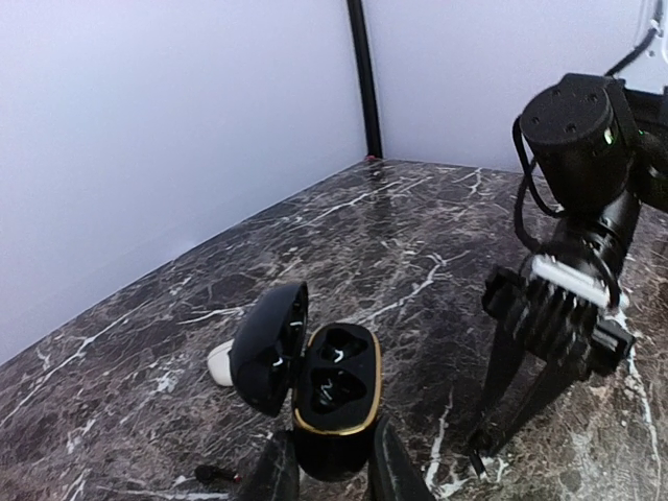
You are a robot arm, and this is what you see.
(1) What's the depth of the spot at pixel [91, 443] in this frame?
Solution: 0.240 meters.
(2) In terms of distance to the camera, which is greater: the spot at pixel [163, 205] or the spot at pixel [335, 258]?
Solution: The spot at pixel [163, 205].
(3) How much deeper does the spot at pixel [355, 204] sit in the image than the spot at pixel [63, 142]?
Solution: 0.226 meters.
